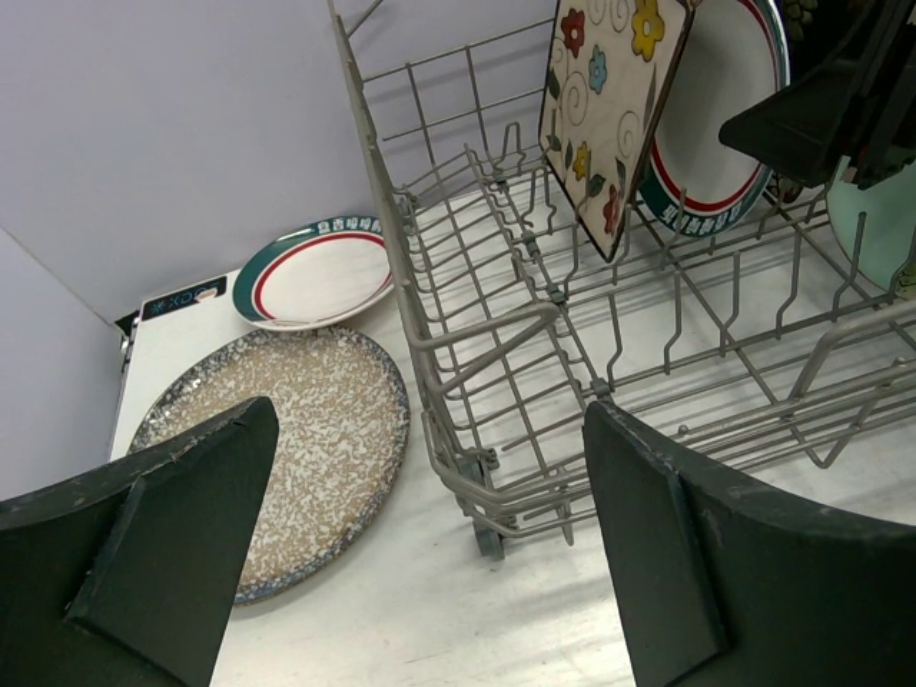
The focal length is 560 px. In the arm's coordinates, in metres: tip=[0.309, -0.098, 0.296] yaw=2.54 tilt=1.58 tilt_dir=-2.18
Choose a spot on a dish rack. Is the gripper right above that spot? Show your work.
Dish rack: at (746, 339)
Spot straight below the gripper: (530, 652)
Gap right in the image ≈ 0.197 m
Gap up in the image ≈ 0.218 m
Image right, in the arm's axes = (cos(yaw), sin(yaw)) = (cos(2.54), sin(2.54)) = (-0.824, 0.566)
Image up, in the arm's axes = (-sin(yaw), cos(yaw)) = (-0.566, -0.824)
Move = gap right × image right + gap up × image up = 0.197 × (-0.824, 0.566) + 0.218 × (-0.566, -0.824) = (-0.286, -0.068) m
New position = tip + move = (0.309, -0.098) + (-0.286, -0.068) = (0.023, -0.166) m
Distance to move = √((-0.286)² + (-0.068)²) = 0.294 m
Lined up (within 0.02 m)? 0.294 ≥ 0.02, so no
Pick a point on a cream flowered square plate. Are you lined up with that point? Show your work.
Cream flowered square plate: at (616, 50)
Spot straight below the gripper: (530, 652)
Gap right in the image ≈ 0.120 m
Gap up in the image ≈ 0.378 m
Image right, in the arm's axes = (cos(yaw), sin(yaw)) = (cos(2.54), sin(2.54)) = (-0.824, 0.566)
Image up, in the arm's axes = (-sin(yaw), cos(yaw)) = (-0.566, -0.824)
Move = gap right × image right + gap up × image up = 0.120 × (-0.824, 0.566) + 0.378 × (-0.566, -0.824) = (-0.313, -0.244) m
New position = tip + move = (0.309, -0.098) + (-0.313, -0.244) = (-0.004, -0.342) m
Distance to move = √((-0.313)² + (-0.244)²) = 0.397 m
Lined up (within 0.02 m)? 0.397 ≥ 0.02, so no
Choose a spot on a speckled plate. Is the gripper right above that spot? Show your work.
Speckled plate: at (335, 390)
Spot straight below the gripper: (530, 652)
Gap right in the image ≈ -0.161 m
Gap up in the image ≈ 0.226 m
Image right, in the arm's axes = (cos(yaw), sin(yaw)) = (cos(2.54), sin(2.54)) = (-0.824, 0.566)
Image up, in the arm's axes = (-sin(yaw), cos(yaw)) = (-0.566, -0.824)
Move = gap right × image right + gap up × image up = -0.161 × (-0.824, 0.566) + 0.226 × (-0.566, -0.824) = (0.005, -0.277) m
New position = tip + move = (0.309, -0.098) + (0.005, -0.277) = (0.314, -0.375) m
Distance to move = √(0.005² + (-0.277)²) = 0.277 m
Lined up (within 0.02 m)? 0.277 ≥ 0.02, so no
